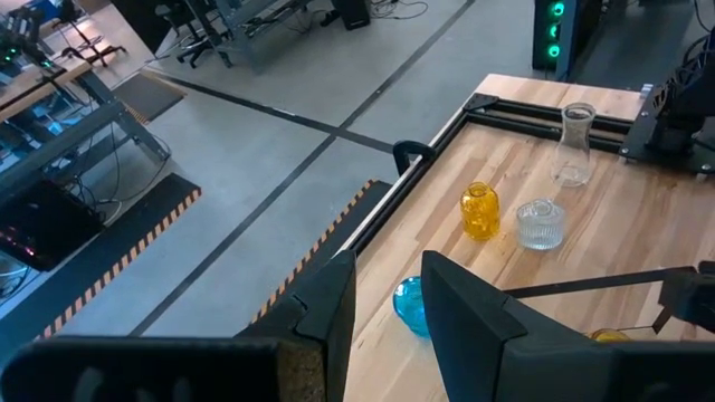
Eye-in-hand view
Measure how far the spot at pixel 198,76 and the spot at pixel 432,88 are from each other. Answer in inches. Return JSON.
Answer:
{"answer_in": 106.1}
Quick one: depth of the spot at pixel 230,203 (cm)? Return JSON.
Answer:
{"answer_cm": 230.8}
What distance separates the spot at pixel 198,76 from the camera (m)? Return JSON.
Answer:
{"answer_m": 3.872}
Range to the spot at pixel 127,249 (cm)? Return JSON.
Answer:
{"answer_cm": 228.6}
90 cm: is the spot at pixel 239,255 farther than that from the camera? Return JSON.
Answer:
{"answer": true}
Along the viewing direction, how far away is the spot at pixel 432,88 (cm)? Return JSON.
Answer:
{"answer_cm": 249.3}
